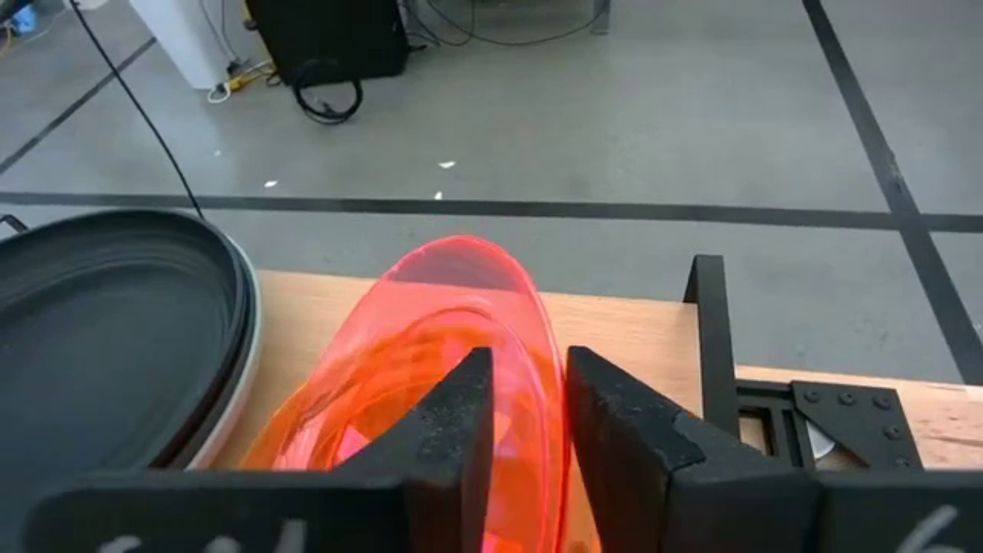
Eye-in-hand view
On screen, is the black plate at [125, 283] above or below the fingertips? above
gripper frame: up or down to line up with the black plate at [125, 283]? down
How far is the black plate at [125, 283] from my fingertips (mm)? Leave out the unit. 259
